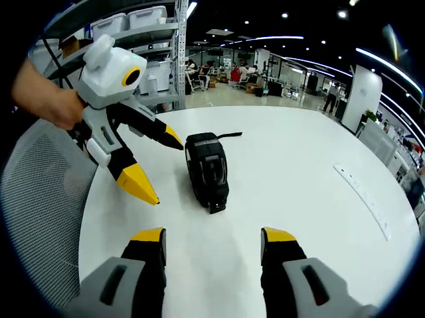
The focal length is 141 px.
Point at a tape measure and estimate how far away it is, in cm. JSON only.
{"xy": [207, 169], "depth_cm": 16.8}
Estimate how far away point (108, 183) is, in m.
0.21
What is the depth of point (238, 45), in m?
4.53
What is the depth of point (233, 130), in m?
0.38
